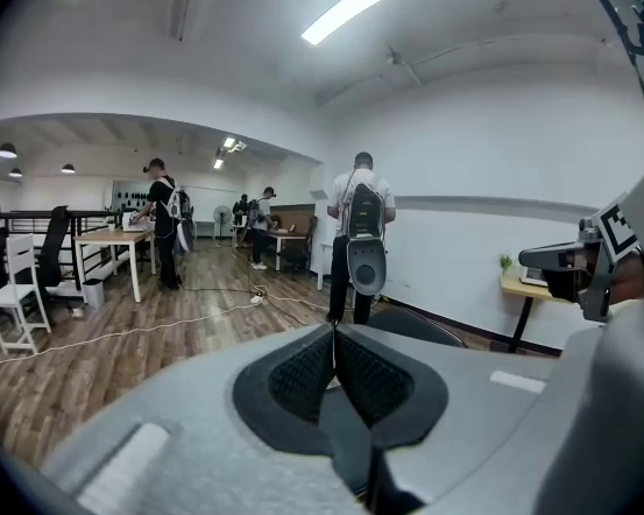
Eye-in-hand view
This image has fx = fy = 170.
Input: Find the depth of the spot at (213, 300).
Options: 2.09 meters | 3.82 meters | 6.97 meters
Output: 2.09 meters
Input: Give the 3D distance separating the spot at (210, 174) and the spot at (231, 255).
Options: 3.19 meters | 1.58 meters
Output: 3.19 meters
Input: Please report the distance between the lens and the spot at (414, 276).
Options: 3.25 meters | 2.15 meters
Output: 2.15 meters
Input: Give the depth of the spot at (290, 175) relative to the camera.
Options: 11.08 meters | 4.36 meters | 6.95 meters
Output: 4.36 meters
Input: Please report the distance between the lens and the spot at (210, 174).
Options: 22.03 meters | 10.69 meters | 45.42 meters | 5.19 meters
Output: 5.19 meters
